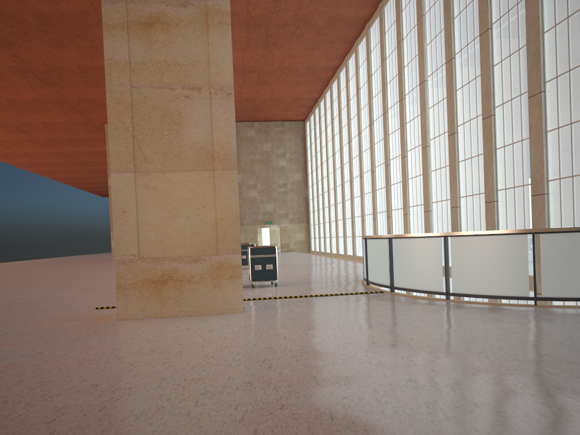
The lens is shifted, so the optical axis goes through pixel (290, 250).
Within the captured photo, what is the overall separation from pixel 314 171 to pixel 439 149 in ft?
121

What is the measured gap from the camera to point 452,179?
24.2 meters

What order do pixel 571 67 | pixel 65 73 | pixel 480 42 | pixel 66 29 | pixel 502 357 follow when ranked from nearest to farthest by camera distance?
pixel 502 357 < pixel 571 67 < pixel 480 42 < pixel 66 29 < pixel 65 73

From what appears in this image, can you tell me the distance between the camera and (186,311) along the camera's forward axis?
1220cm

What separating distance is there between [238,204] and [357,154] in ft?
102

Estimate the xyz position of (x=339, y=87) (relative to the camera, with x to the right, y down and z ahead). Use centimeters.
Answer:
(459, -1508, 4643)

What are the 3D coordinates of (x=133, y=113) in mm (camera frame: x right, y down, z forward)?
(-3754, -3279, 12015)

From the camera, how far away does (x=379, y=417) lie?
491 cm

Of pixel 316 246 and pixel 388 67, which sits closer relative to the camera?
pixel 388 67

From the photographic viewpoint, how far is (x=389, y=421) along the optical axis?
478 cm

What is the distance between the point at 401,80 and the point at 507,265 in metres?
21.5

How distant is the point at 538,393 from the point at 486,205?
1709cm

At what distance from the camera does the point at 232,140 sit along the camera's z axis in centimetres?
1228

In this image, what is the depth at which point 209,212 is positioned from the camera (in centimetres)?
1229

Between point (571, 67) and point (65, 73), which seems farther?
point (65, 73)

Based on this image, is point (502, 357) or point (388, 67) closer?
point (502, 357)

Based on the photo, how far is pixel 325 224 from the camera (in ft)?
185

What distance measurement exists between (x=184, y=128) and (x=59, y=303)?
7989mm

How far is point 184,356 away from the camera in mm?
7891

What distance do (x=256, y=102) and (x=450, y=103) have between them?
35862 millimetres

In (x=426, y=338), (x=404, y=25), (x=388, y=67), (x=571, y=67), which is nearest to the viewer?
(x=426, y=338)

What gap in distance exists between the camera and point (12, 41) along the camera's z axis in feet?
123

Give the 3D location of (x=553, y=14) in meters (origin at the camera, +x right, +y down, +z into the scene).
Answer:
(8.74, -7.82, 16.61)
